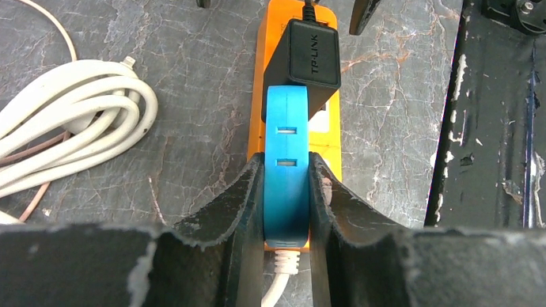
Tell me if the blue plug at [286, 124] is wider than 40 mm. No
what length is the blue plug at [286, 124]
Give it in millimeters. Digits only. 64
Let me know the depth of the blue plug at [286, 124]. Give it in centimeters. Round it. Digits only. 13
